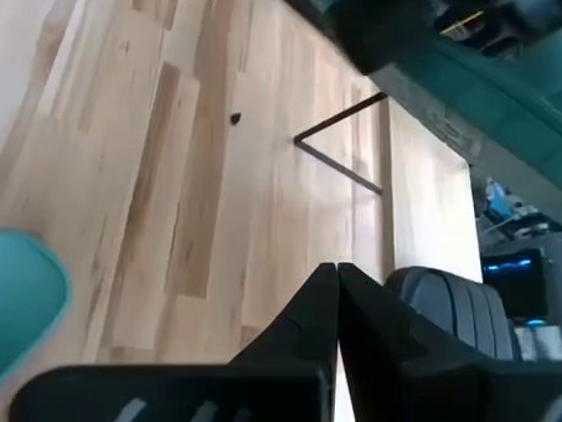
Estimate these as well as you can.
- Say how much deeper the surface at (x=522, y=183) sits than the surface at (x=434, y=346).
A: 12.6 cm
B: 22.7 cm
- A
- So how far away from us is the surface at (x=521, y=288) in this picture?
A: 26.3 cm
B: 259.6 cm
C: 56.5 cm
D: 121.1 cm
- B
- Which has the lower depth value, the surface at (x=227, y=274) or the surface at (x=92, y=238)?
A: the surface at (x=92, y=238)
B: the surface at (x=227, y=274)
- A
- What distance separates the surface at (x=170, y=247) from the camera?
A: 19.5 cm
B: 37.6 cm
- B
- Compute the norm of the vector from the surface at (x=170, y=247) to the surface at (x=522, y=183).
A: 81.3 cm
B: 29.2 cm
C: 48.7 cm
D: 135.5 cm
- B
